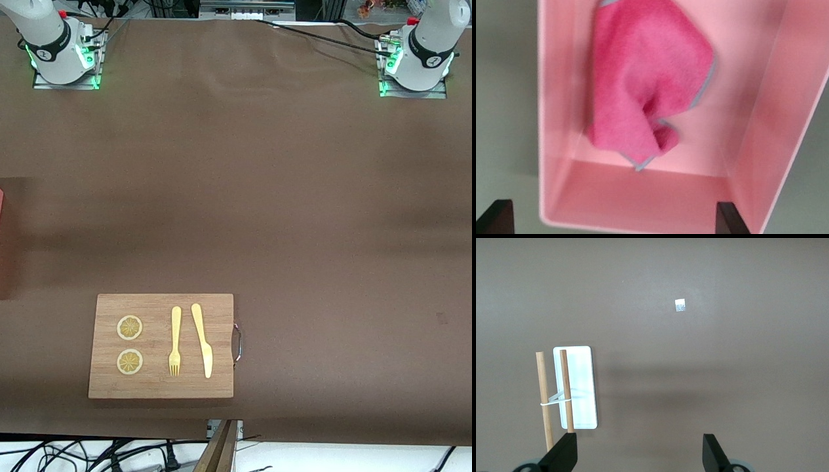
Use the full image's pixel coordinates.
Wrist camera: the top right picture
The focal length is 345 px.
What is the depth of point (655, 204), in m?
0.41
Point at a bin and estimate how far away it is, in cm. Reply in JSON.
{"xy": [781, 127], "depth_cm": 35.7}
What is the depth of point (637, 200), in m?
0.41
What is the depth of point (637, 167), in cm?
44.6
